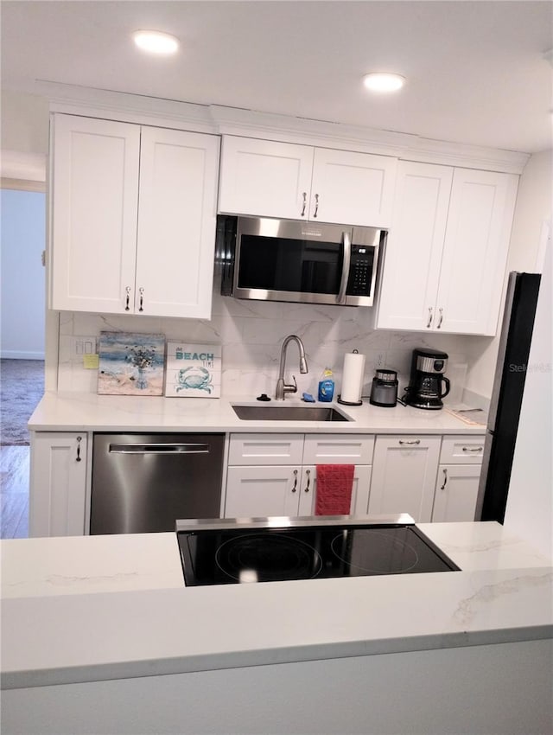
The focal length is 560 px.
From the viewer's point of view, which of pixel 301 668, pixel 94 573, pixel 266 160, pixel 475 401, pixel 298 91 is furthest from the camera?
pixel 475 401

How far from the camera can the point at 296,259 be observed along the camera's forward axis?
3.00 metres

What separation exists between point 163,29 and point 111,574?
168 cm

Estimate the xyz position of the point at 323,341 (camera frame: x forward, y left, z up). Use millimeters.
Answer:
(3488, -292, 163)

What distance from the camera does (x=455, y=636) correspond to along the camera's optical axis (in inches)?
41.8

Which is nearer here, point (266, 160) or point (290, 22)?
point (290, 22)

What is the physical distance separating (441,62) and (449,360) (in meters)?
2.11

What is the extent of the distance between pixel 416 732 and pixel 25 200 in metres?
8.60

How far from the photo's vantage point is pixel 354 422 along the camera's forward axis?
302 cm

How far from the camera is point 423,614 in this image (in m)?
1.11

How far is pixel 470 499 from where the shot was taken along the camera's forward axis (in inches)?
127

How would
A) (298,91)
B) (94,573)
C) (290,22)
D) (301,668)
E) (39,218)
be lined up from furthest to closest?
(39,218)
(298,91)
(290,22)
(94,573)
(301,668)

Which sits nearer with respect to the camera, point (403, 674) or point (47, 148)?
point (403, 674)

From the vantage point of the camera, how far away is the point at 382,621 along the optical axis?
108 cm

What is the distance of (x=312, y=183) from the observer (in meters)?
2.93

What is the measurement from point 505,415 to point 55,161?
7.52 ft

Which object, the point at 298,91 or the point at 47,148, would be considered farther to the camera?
the point at 47,148

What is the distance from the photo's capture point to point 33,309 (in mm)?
8305

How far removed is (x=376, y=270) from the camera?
3.15 m

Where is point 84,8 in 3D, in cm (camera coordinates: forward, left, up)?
(172, 59, 110)

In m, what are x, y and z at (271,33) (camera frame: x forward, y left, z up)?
(1.80, 0.02, 1.07)

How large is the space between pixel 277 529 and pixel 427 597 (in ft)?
1.78

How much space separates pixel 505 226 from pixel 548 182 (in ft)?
1.08
